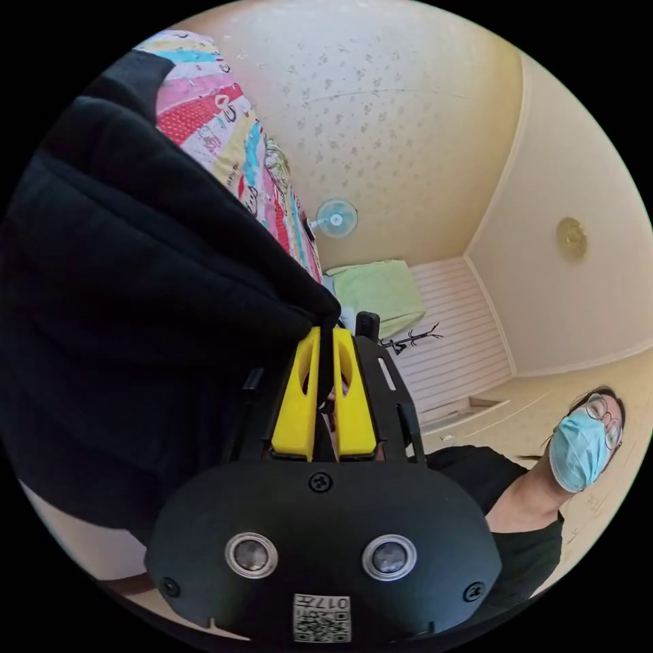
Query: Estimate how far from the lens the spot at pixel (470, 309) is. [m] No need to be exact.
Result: 2.7 m
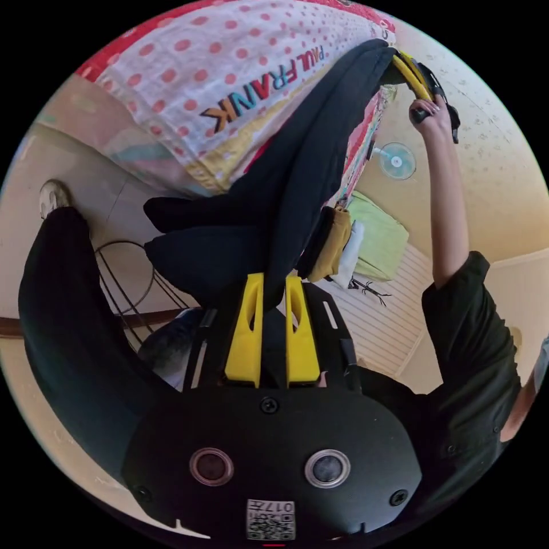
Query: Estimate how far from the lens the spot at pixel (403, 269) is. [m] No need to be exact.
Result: 2.4 m
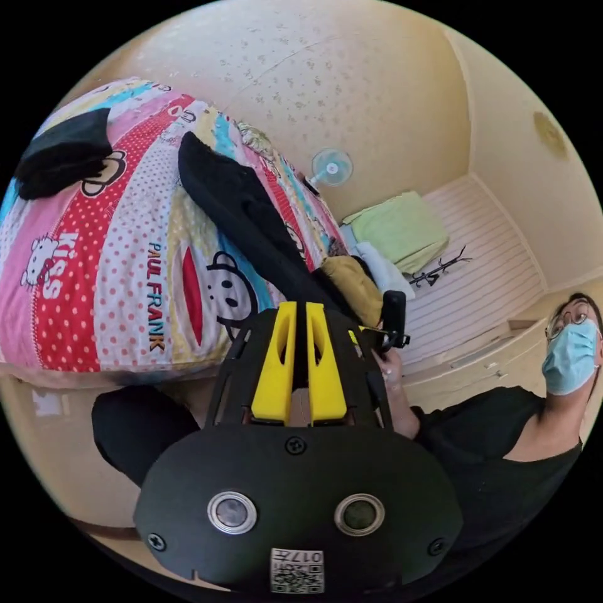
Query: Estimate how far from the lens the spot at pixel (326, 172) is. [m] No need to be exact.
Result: 1.4 m
